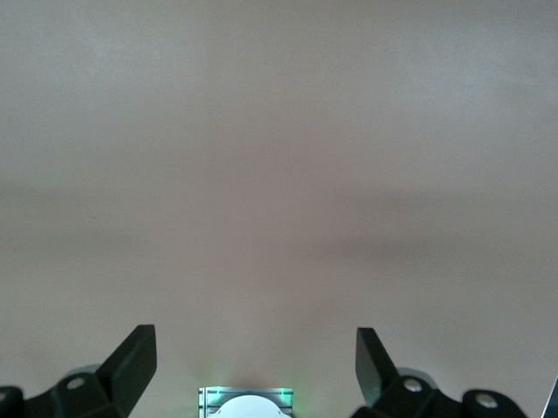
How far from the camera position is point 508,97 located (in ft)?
1.84

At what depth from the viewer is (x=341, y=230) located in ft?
2.01

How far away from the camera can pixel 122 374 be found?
118 mm

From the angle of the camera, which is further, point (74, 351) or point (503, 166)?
point (74, 351)

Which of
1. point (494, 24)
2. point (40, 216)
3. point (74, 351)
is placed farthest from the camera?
point (74, 351)

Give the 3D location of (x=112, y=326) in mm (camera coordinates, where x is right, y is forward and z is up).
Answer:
(-319, 649, -225)

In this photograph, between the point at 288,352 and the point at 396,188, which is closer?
the point at 396,188

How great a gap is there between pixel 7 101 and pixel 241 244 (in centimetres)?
43.2

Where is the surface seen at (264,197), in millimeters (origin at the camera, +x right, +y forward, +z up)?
(-26, 590, 19)

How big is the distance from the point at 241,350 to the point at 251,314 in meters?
0.09

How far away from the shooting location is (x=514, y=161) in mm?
591

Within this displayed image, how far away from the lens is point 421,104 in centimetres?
55.7

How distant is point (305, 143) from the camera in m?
0.57

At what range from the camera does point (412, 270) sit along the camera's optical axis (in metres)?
0.64

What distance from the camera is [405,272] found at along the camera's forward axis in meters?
0.64

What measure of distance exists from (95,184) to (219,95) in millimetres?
256

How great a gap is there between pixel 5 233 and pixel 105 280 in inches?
7.17
